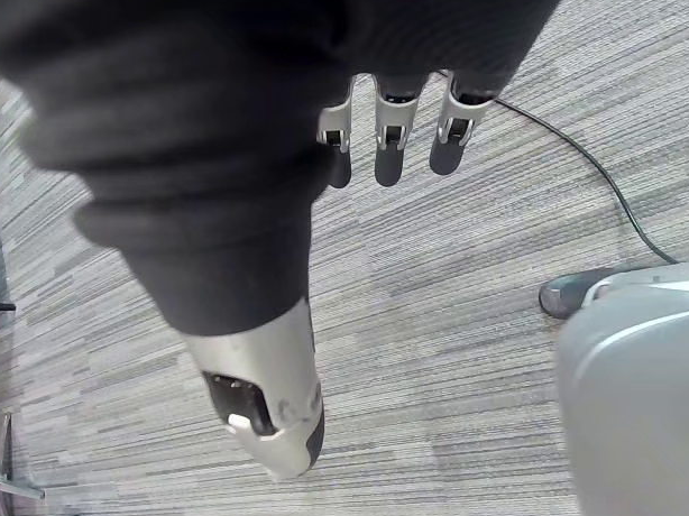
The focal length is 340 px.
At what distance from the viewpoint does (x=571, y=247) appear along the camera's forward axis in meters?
0.498

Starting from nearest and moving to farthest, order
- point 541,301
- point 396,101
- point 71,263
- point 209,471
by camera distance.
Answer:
point 396,101
point 541,301
point 209,471
point 71,263

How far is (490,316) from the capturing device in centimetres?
53.1

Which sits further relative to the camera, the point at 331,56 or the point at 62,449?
the point at 62,449

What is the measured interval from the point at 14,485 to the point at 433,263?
1.565 meters

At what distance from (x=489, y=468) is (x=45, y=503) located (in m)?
1.343

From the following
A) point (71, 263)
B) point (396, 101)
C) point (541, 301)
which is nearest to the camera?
point (396, 101)

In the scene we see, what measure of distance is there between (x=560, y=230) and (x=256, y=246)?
0.563 metres

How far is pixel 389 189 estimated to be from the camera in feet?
1.991

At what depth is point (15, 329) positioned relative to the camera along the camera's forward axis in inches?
45.51

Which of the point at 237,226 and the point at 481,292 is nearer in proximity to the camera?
the point at 237,226

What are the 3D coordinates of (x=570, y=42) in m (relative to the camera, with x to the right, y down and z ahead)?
(0.339, -0.324, 0.521)

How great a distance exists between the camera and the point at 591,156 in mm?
497

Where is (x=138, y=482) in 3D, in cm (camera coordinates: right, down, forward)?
(-52.3, 57.2, 82.5)

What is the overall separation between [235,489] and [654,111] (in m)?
0.987

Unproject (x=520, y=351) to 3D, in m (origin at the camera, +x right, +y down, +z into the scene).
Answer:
(0.264, 0.141, 0.514)

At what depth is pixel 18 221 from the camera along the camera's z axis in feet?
3.943

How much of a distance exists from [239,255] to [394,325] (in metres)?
0.559

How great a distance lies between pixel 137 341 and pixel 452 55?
1015mm

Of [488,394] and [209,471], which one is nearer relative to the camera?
[488,394]

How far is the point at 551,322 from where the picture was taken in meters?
0.500

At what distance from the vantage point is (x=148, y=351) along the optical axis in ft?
2.773

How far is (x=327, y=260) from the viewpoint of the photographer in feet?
2.122
